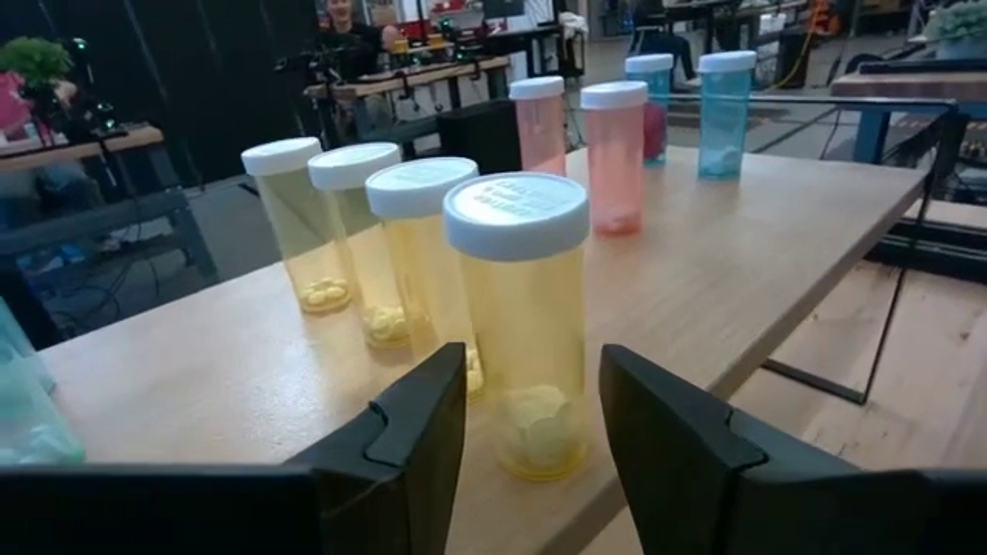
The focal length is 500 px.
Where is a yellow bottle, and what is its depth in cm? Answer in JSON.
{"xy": [522, 315], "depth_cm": 8.8}
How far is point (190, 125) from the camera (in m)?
3.742
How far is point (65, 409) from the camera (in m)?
0.153
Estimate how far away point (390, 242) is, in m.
0.115
